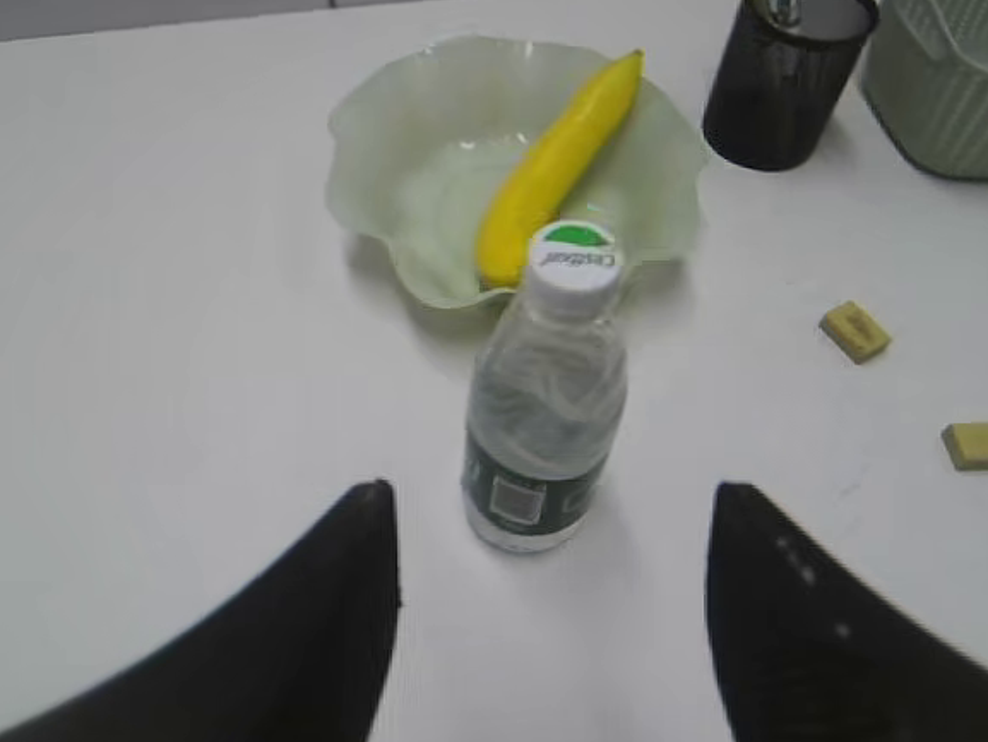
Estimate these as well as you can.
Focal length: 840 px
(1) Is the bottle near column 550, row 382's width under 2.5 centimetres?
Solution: nope
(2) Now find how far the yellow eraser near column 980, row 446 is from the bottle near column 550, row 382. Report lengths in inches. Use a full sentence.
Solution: In the real scene, the bottle near column 550, row 382 and the yellow eraser near column 980, row 446 are separated by 10.1 inches, point to point.
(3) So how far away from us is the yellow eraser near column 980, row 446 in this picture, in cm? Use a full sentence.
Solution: Seen from the camera, the yellow eraser near column 980, row 446 lies at a depth of 42.1 centimetres.
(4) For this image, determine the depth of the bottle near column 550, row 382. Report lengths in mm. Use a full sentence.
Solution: In this image, the depth of the bottle near column 550, row 382 is roughly 289 millimetres.
